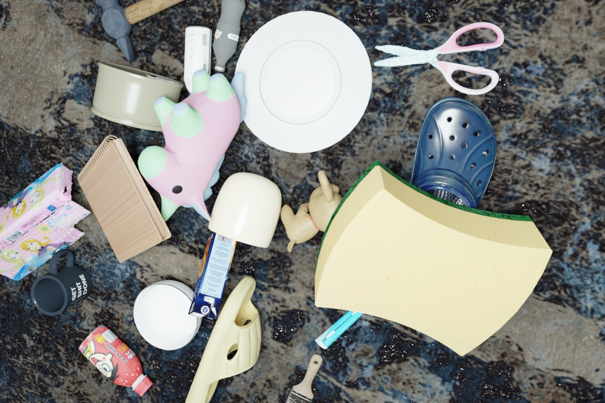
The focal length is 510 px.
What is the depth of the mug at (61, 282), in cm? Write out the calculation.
Edge pixels: (36, 307), (83, 267)
Actual size across the line of sight ≈ 10.9 cm
Apparent size = √((83 - 36)² + (307 - 267)²) = 62 px
Distance from the camera = focal length · actual size / apparent size = 510 · 10.9 / 62 = 89.7 cm
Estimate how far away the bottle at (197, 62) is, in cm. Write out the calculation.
Edge pixels: (194, 26), (192, 92)
Actual size across the line of sight ≈ 10.3 cm
Apparent size = √((194 - 192)² + (92 - 26)²) = 66 px
Distance from the camera = focal length · actual size / apparent size = 510 · 10.3 / 66 = 79.6 cm
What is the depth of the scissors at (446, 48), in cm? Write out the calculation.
Edge pixels: (373, 63), (498, 81)
Actual size across the line of sight ≈ 17.7 cm
Apparent size = √((498 - 373)² + (81 - 63)²) = 126 px
Distance from the camera = focal length · actual size / apparent size = 510 · 17.7 / 126 = 71.6 cm
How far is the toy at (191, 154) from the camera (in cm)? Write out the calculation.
Edge pixels: (213, 74), (165, 220)
Actual size across the line of sight ≈ 22.8 cm
Apparent size = √((213 - 165)² + (220 - 74)²) = 154 px
Distance from the camera = focal length · actual size / apparent size = 510 · 22.8 / 154 = 75.5 cm
